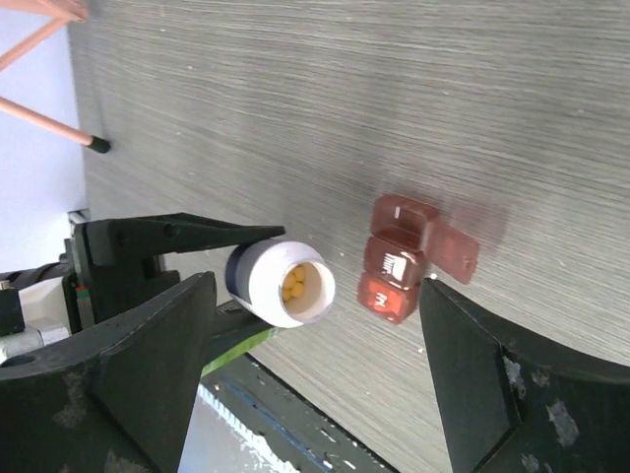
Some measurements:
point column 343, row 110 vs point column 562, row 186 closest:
point column 562, row 186
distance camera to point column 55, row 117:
68.1 centimeters
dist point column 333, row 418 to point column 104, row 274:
27.6 centimeters
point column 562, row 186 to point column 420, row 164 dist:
8.5 centimeters
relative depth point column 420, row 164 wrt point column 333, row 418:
-13.0 centimeters
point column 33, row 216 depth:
71.8 centimeters
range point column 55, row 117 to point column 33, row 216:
17.0 centimeters
